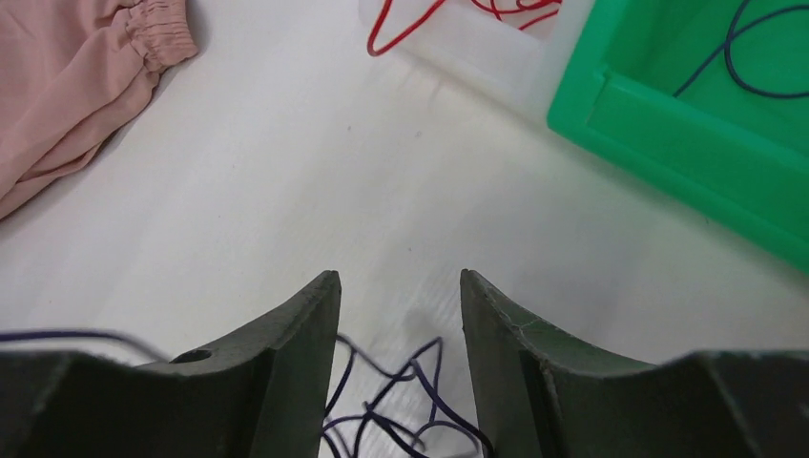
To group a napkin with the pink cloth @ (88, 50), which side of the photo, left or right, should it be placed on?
Left.

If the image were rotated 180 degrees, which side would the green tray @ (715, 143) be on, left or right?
Left.

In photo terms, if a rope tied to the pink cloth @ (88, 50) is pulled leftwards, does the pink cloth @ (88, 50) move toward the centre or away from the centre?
Away from the centre.

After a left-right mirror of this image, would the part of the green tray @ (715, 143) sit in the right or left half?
Left.

